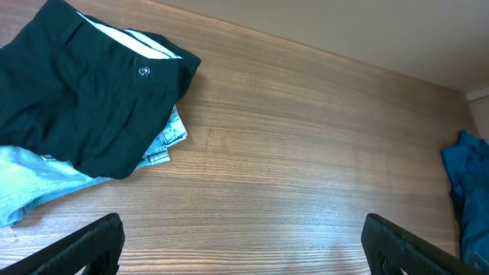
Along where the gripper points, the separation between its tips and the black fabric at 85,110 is 260 mm.
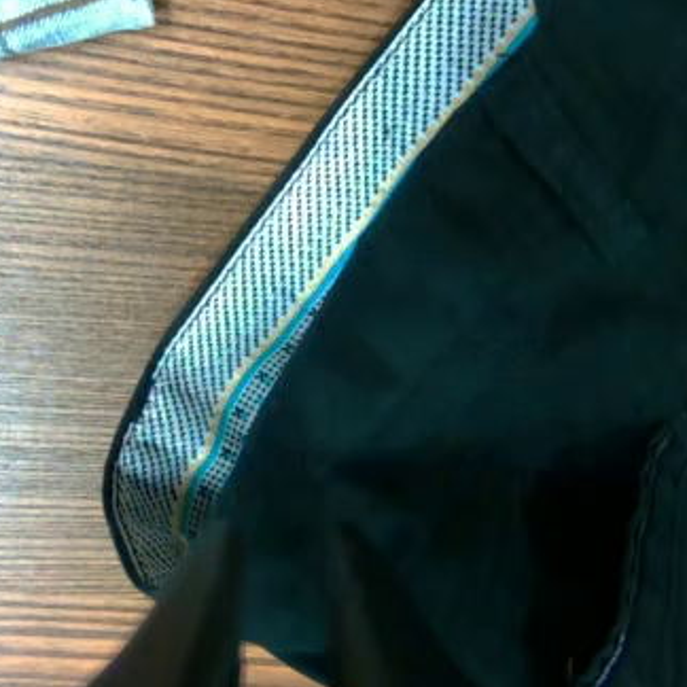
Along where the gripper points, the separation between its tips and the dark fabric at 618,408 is 75 mm.
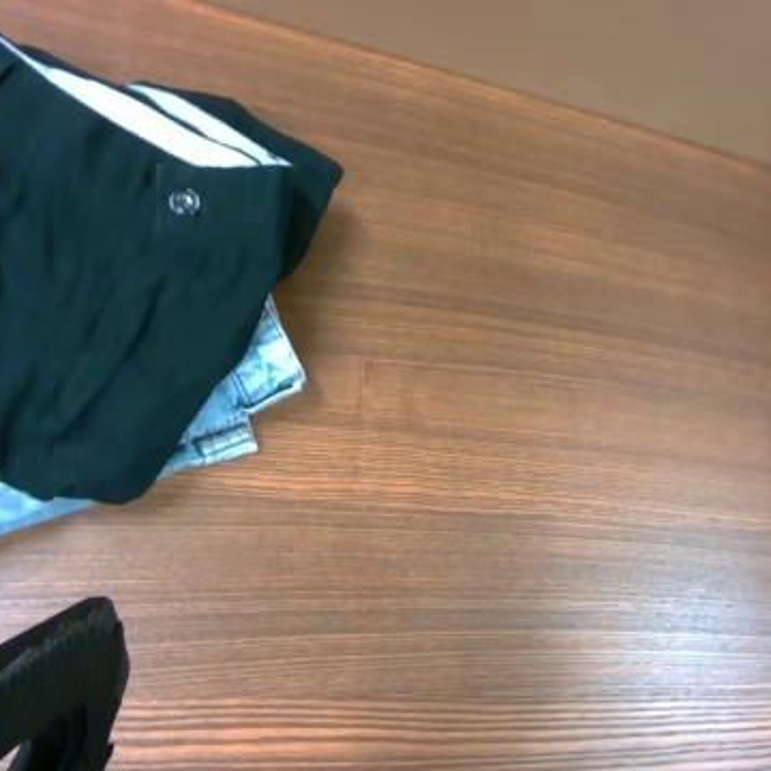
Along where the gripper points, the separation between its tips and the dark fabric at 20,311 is 261 mm.
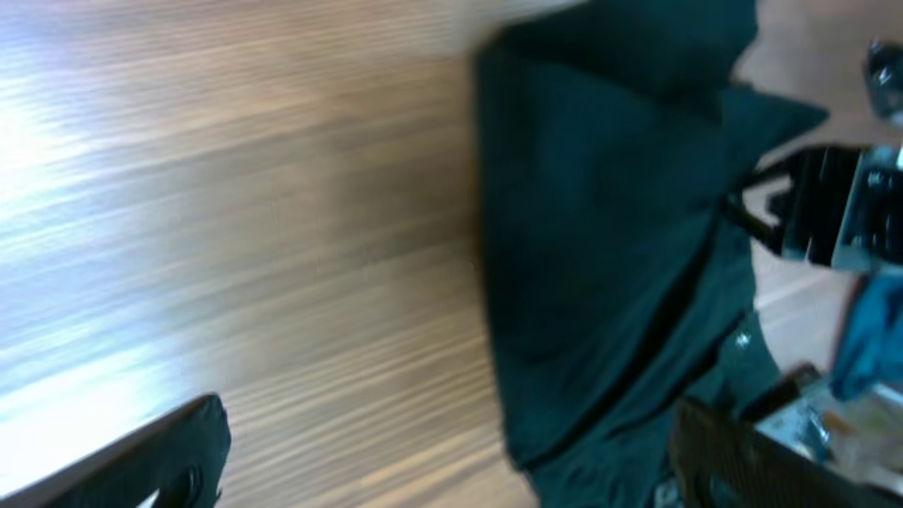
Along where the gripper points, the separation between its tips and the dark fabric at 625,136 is 226 mm.
